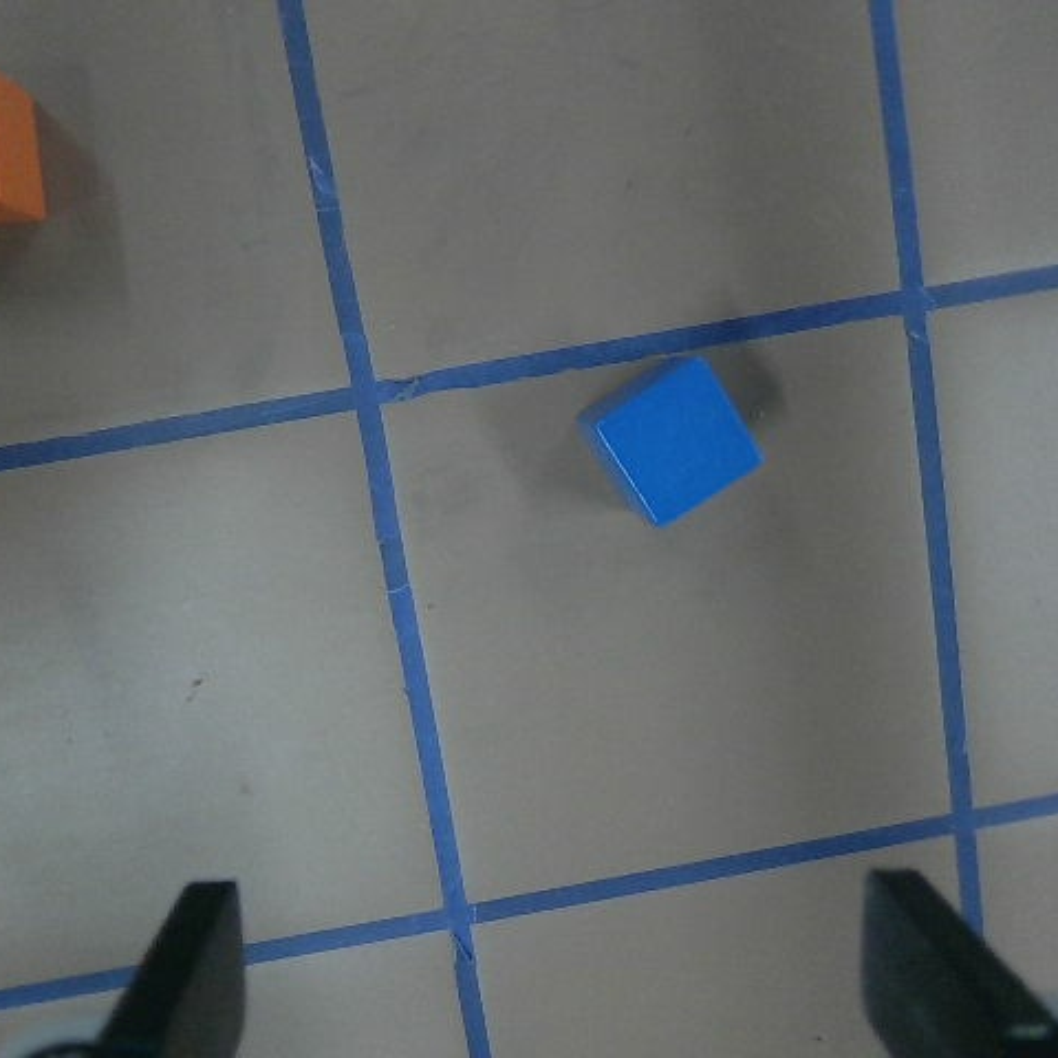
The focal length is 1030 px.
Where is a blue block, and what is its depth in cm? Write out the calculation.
Position in the image: (668, 435)
Edges: (613, 476), (730, 403)
Size in pixels = √((730 - 613)² + (476 - 403)²) = 138 px
Real size ≈ 5.2 cm
Distance from the camera = focal length × real size / size in pixels = 1030 × 5.2 / 138 = 38.8 cm
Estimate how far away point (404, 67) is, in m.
0.414
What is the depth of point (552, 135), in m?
0.421
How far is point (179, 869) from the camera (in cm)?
45.9
